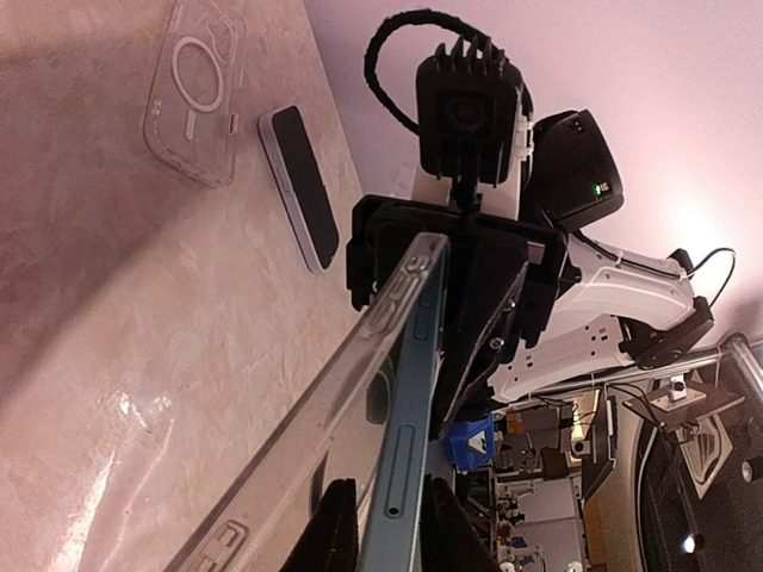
tool tip to the phone at pixel [284, 137], in tool frame
Report lengths in centimetres. Answer in JSON. Use signs: + is right and up and forward. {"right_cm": -8.1, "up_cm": 5.4, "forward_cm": 28.6}
